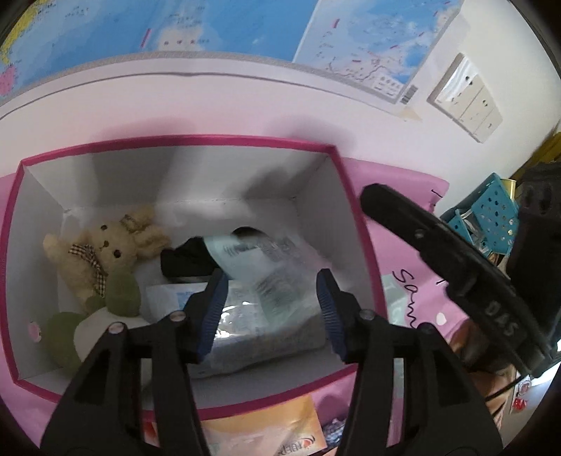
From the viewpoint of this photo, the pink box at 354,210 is 15.8 centimetres away.
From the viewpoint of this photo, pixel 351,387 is 17.3 centimetres away.
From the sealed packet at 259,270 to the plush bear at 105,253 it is 12.9 centimetres.
